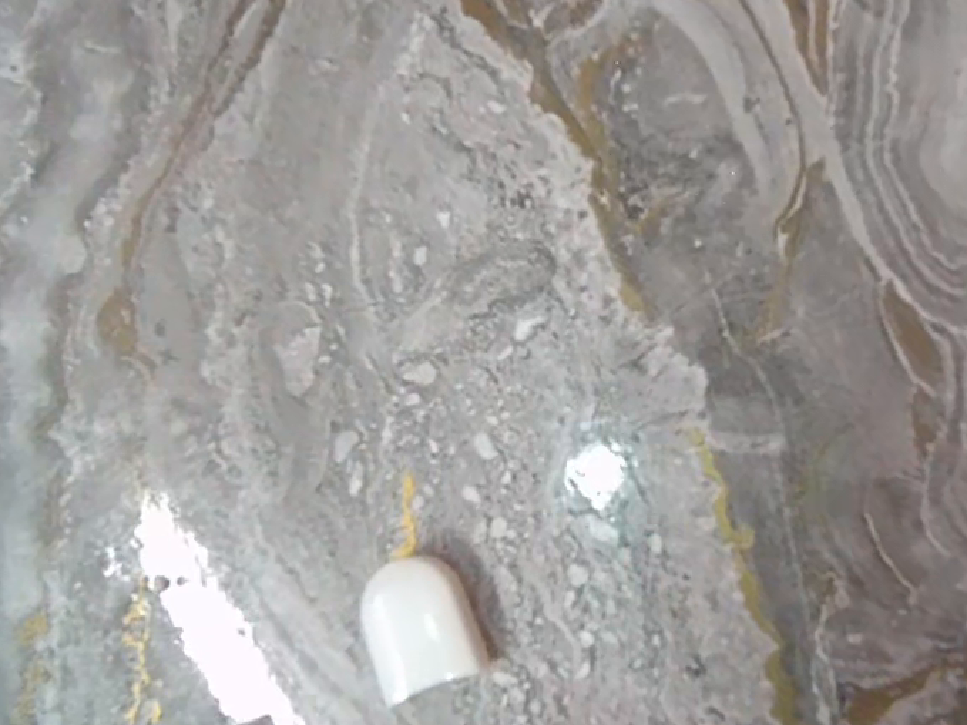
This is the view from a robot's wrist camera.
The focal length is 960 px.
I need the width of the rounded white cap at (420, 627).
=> I'd put it at 18 mm.
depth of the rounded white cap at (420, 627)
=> The depth is 148 mm.
